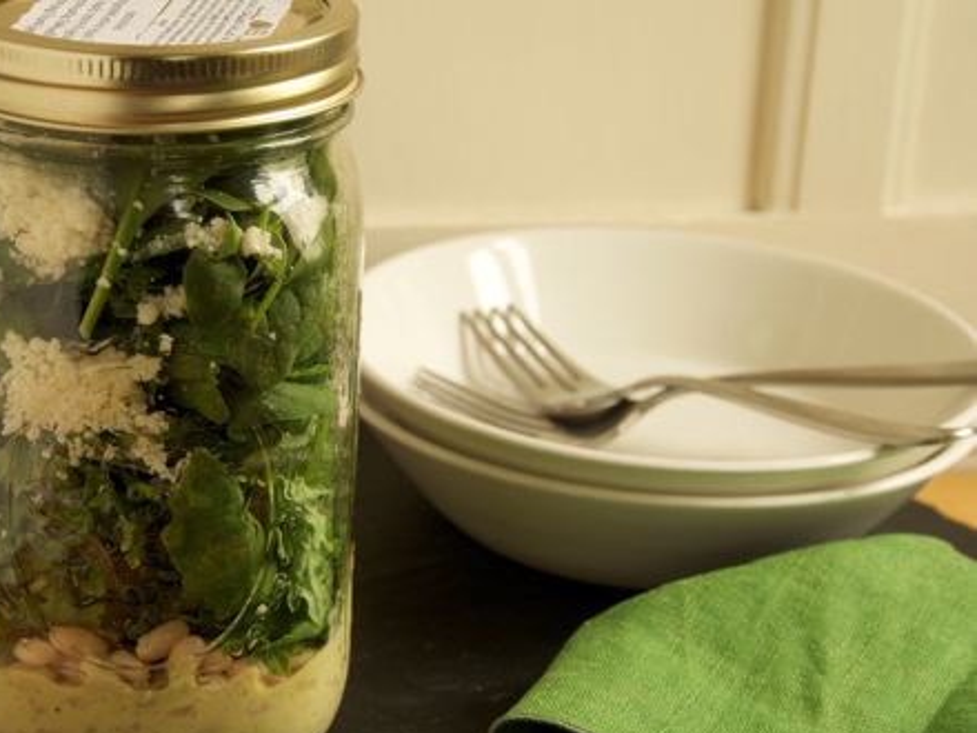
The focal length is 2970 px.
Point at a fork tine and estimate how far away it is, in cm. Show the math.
Position in the image: (527, 345)
Edge pixels: (491, 309), (567, 387)
Span in pixels = √((567 - 491)² + (387 - 309)²) = 109 px
Physical span ≈ 3.4 cm
Depth = focal length · physical span / span in pixels = 2970 · 3.4 / 109 = 92.6 cm
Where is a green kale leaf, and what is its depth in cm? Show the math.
Position in the image: (214, 538)
Edge pixels: (200, 452), (225, 618)
Span in pixels = √((225 - 200)² + (618 - 452)²) = 168 px
Physical span ≈ 3.8 cm
Depth = focal length · physical span / span in pixels = 2970 · 3.8 / 168 = 67.2 cm
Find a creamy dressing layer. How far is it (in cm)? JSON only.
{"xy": [143, 723], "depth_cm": 69.5}
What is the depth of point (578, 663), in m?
0.741
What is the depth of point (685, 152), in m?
0.995
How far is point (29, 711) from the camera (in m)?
0.698
